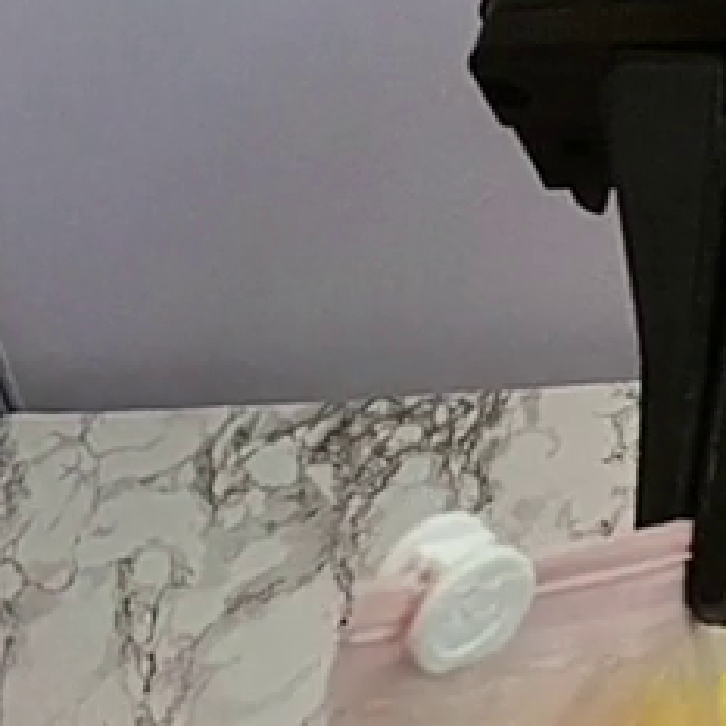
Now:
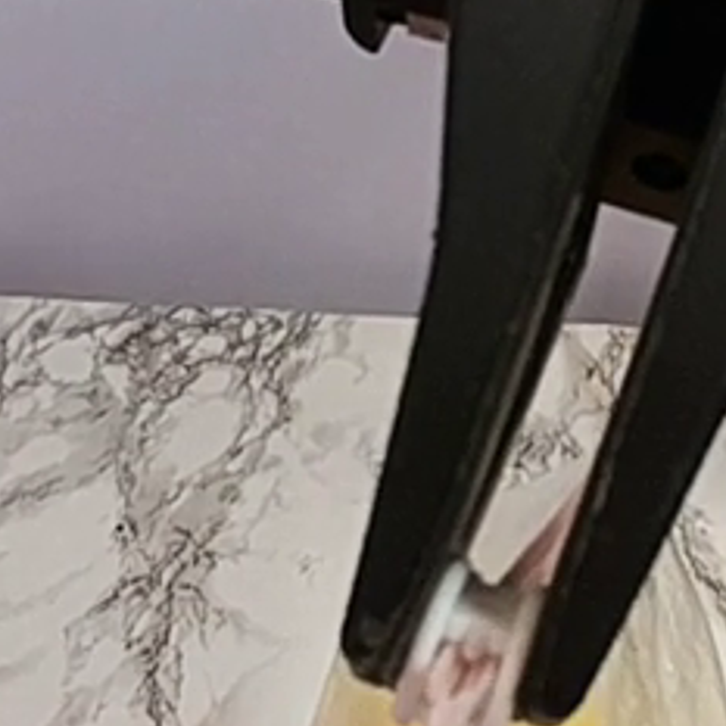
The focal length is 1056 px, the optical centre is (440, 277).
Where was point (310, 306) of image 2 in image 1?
[495, 385]
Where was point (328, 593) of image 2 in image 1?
[545, 664]
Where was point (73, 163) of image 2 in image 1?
[253, 275]
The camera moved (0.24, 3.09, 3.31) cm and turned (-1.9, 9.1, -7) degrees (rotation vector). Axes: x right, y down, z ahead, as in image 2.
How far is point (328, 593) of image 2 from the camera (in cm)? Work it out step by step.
Same point in image 1: (545, 664)
Lens distortion: too large to triangulate
Depth ≈ 52.1 cm
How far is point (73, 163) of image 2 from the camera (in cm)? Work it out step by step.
Same point in image 1: (253, 275)
Lens distortion: too large to triangulate
Depth ≈ 74.0 cm
